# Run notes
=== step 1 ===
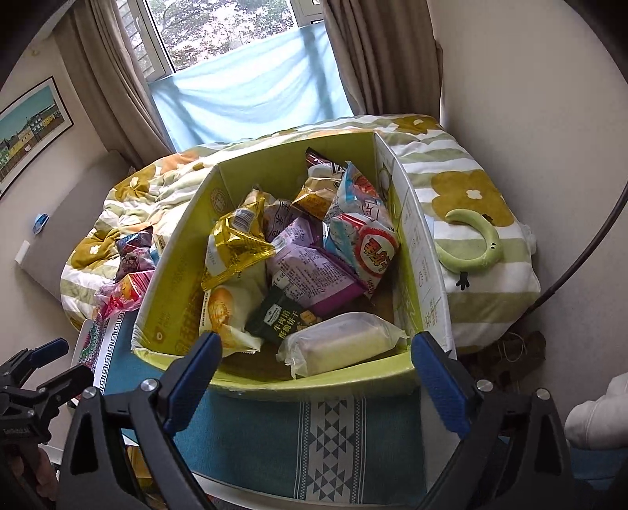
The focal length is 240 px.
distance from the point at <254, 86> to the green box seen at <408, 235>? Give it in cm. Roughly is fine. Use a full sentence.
Measured in 3D, the distance from the point at <254, 86> to the green box seen at <408, 235> is 149 centimetres.
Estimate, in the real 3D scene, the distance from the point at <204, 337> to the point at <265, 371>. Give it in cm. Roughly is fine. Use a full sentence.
A straight line from the point at <204, 337> to the point at <265, 371> would be 17 centimetres long.
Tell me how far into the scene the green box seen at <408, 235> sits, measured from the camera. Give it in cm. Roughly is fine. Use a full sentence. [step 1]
The camera is separated from the green box seen at <408, 235> by 21 centimetres.
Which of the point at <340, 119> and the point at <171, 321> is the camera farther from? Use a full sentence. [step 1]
Given the point at <340, 119> and the point at <171, 321>, the farther one from the lens is the point at <340, 119>.
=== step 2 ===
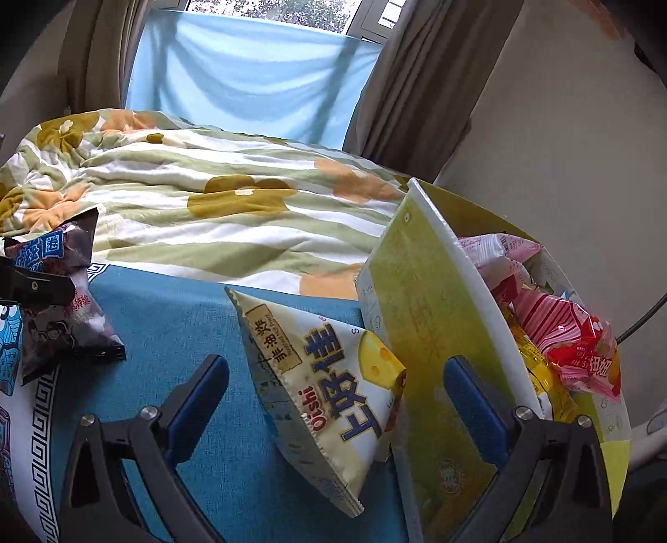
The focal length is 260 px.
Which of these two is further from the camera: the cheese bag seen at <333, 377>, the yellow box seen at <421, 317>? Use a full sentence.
When the cheese bag seen at <333, 377> and the yellow box seen at <421, 317> are compared by camera distance, the farther is the yellow box.
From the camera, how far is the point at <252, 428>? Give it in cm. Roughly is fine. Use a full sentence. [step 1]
The camera is separated from the point at <252, 428> by 22 centimetres.
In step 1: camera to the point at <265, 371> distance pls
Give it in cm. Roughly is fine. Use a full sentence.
The point at <265, 371> appears at a camera distance of 25 centimetres.
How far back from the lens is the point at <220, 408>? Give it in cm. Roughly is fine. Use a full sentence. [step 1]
Measured from the camera, the point at <220, 408> is 24 centimetres away.
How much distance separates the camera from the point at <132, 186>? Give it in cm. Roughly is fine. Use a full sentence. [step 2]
From where the picture was taken, the point at <132, 186> is about 51 centimetres away.
